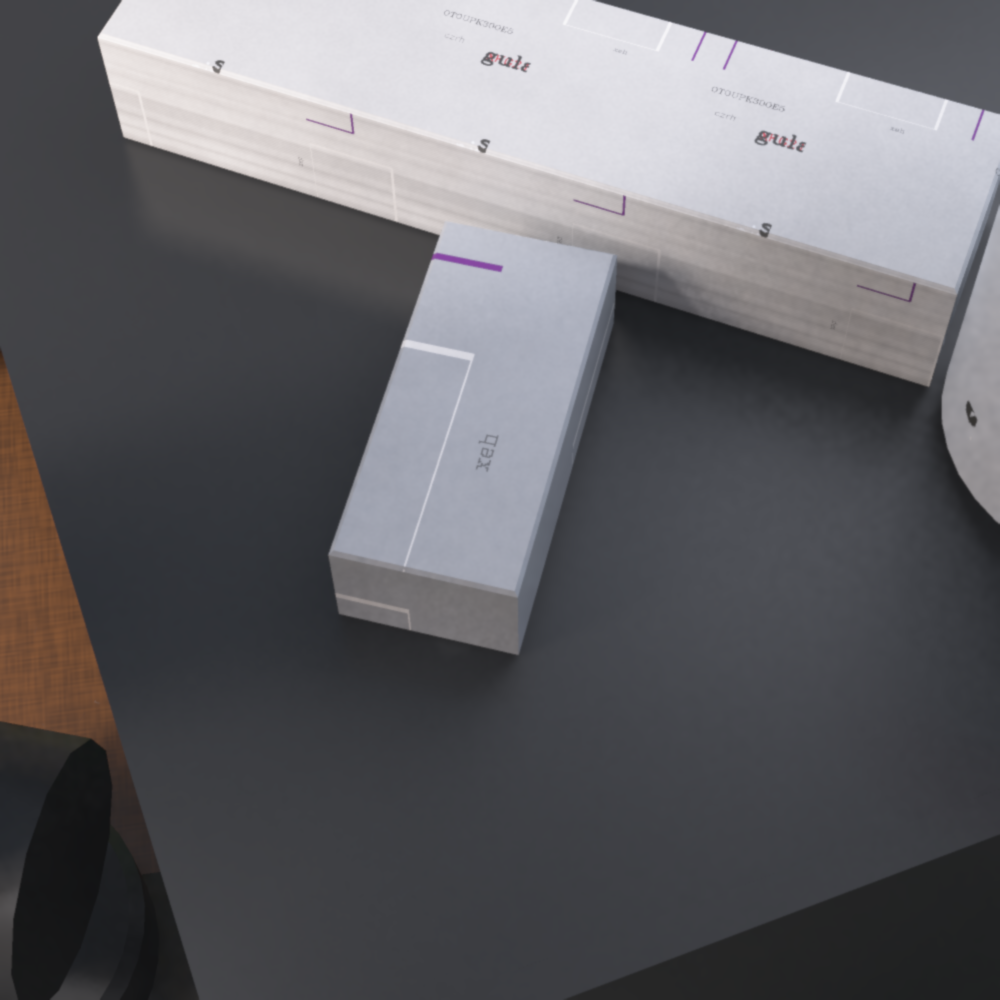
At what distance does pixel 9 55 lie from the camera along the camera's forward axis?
48.2 cm

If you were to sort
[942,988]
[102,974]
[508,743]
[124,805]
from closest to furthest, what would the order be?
[508,743] → [942,988] → [102,974] → [124,805]

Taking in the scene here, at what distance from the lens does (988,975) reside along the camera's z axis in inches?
18.81

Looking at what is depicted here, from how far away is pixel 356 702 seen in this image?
394 mm

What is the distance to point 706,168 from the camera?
0.42 metres

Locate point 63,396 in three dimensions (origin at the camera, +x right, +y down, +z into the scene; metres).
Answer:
(-0.094, -0.022, 0.432)

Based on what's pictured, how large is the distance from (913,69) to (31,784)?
0.28m

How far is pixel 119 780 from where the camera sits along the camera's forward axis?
662mm

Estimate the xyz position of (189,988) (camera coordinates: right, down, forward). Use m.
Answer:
(-0.097, 0.152, 0.627)

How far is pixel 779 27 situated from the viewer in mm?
483

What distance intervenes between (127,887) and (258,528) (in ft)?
0.76

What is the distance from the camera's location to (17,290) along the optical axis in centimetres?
44.6

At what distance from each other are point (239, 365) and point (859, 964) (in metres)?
0.18

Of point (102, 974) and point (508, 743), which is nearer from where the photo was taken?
point (508, 743)

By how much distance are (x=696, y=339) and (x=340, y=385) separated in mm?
78

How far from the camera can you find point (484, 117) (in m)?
0.42

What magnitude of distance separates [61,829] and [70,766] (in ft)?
0.06

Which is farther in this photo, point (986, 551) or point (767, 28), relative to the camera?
point (767, 28)

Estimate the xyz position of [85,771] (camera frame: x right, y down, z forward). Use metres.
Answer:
(-0.112, 0.073, 0.544)

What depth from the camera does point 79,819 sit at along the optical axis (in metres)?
0.55

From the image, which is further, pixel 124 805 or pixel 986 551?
pixel 124 805

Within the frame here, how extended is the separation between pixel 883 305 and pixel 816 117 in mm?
44

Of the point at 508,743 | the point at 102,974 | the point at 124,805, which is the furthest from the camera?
the point at 124,805
